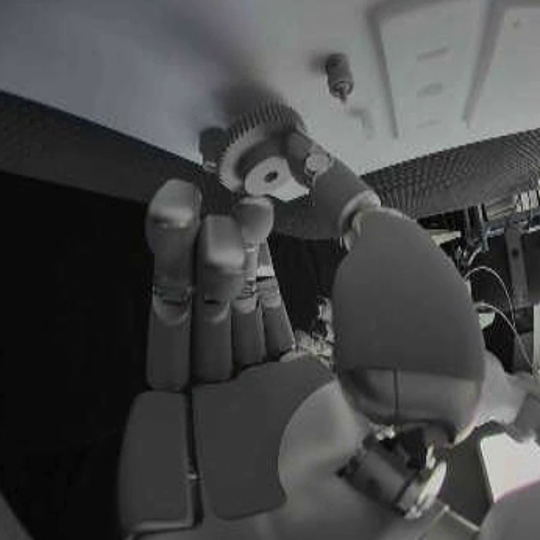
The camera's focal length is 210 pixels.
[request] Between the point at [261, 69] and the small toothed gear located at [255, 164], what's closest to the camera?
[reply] the point at [261, 69]
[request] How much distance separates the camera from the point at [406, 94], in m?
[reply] 0.092m
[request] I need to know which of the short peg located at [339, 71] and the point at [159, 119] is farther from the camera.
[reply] the point at [159, 119]
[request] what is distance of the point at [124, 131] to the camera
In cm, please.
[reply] 11.9cm
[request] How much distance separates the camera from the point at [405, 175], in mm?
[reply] 231mm
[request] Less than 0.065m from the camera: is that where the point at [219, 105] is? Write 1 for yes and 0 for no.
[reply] 0
